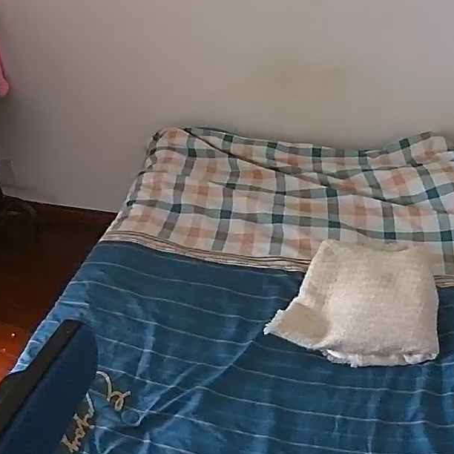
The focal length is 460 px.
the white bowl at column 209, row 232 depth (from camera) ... can't see any white bowl
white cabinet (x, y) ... not in view
